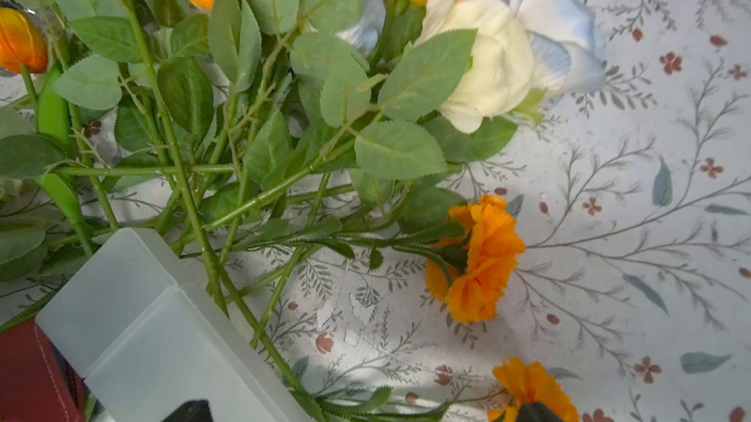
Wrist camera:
On screen, relative to the orange bud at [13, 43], is the frosted plastic box at [155, 349] up or down?
=> down
If the gripper wants to steer clear of the frosted plastic box at [155, 349], which way should it move laterally?
=> right
Which sideways direction, as seen in the image, moves the gripper away from the orange bud?
=> right
